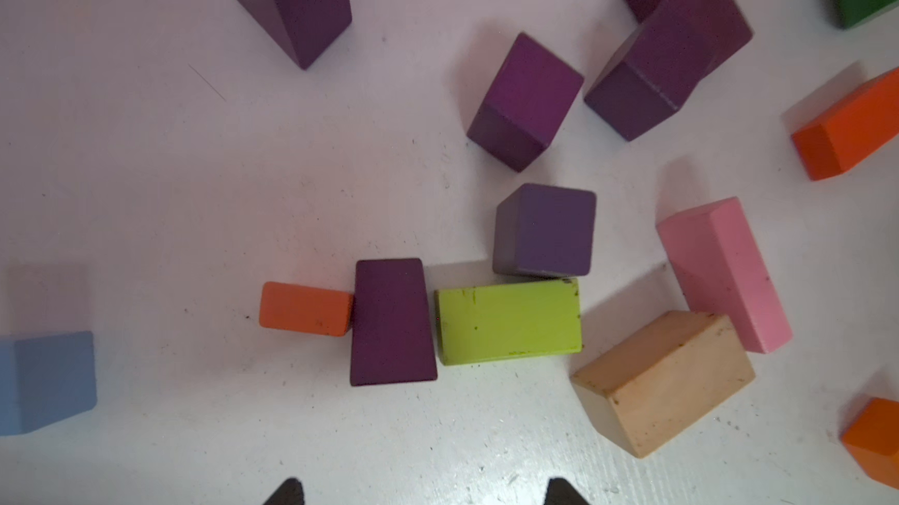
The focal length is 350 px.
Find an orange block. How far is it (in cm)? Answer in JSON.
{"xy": [296, 308], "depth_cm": 12.0}
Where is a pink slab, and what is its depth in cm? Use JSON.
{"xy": [709, 243], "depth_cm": 14.4}
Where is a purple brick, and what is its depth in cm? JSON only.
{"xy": [537, 84], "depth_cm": 12.8}
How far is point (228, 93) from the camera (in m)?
0.144
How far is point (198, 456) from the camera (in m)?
0.147
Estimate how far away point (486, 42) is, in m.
0.155
